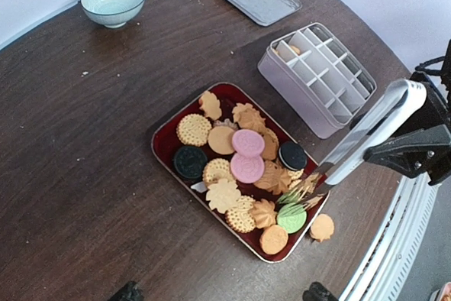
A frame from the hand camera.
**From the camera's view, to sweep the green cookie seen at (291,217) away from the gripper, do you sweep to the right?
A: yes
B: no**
A

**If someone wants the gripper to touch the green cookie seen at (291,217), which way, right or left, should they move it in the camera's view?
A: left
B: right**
B

